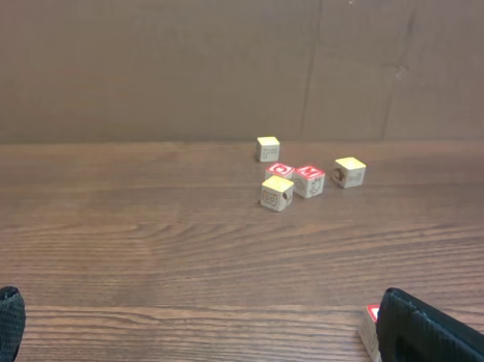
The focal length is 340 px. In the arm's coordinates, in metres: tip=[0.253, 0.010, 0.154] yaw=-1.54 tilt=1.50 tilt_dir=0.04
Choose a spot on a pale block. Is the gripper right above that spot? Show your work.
Pale block: at (310, 175)
Spot straight below the gripper: below the picture
Error right in the picture: about 0.143 m
Error up in the picture: about 0.319 m
Picture right, in the arm's axes = (cos(yaw), sin(yaw)) = (cos(-1.54), sin(-1.54)) = (0.031, -1.000)
Picture up, in the arm's axes = (-sin(yaw), cos(yaw)) = (1.000, 0.031)
Move = error right * picture right + error up * picture up = 0.143 * (0.031, -1.000) + 0.319 * (1.000, 0.031) = (0.323, -0.133) m
Target = tip + move = (0.253, 0.010) + (0.323, -0.133) = (0.576, -0.123) m
Distance to move = sqrt(0.323^2 + (-0.133)^2) = 0.349 m
Lined up (within 0.02 m)? 0.349 >= 0.02, so no
